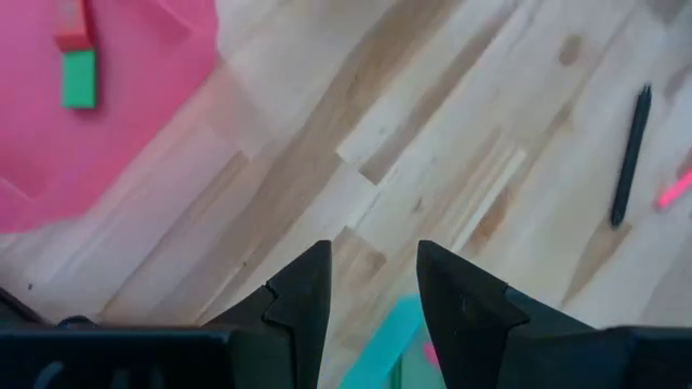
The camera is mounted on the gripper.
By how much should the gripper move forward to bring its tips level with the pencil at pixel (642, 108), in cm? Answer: 24.5 cm
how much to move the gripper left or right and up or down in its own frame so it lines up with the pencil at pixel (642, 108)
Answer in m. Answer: right 0.271 m / up 0.022 m
